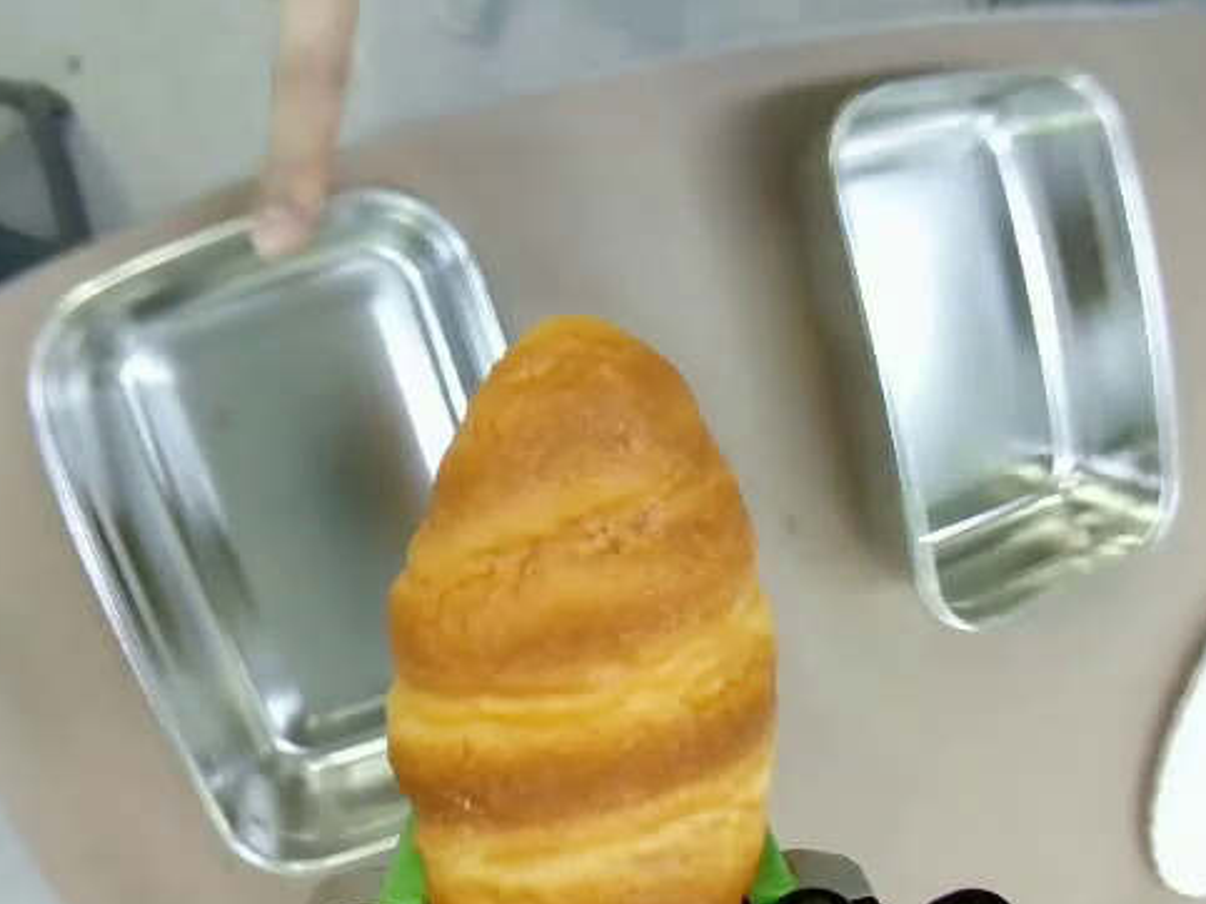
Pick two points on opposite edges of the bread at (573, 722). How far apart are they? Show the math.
Real span: about 4.9 cm
Opposite edges: (390, 722), (775, 722)
Apparent span = 775 - 390 = 385 px
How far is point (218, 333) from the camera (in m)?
0.27
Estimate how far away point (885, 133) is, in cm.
27.5
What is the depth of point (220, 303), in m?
0.27
